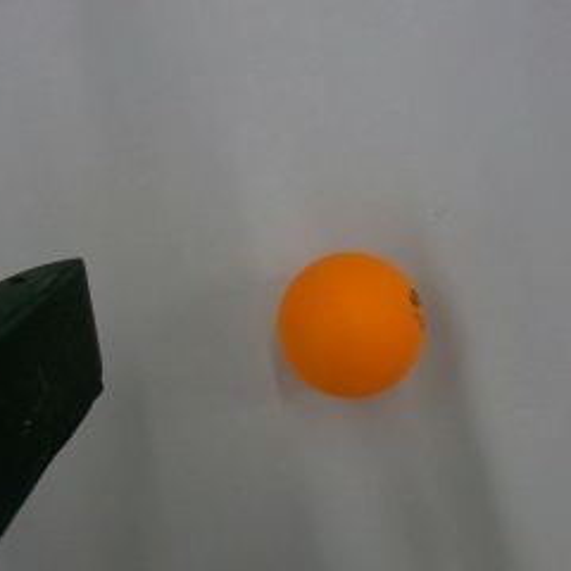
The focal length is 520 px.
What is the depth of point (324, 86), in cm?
17.8
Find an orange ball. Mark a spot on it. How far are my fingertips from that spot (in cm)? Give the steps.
Where the fingertips would meet: at (354, 315), depth ~ 11.2 cm
Orange ball: at (350, 315), depth ~ 13.0 cm
Ahead = object depth - fingertip depth = 13.0 - 11.2 = 1.8 cm
Right of the fingertips ~ 0.1 cm
Down from the fingertips ~ 0.1 cm
Total distance = sqrt(ahead**2 + right**2 + down**2) = sqrt(1.8**2 + 0.1**2 + 0.1**2) = 1.8 cm
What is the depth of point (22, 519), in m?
0.16
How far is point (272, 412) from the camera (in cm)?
16.1
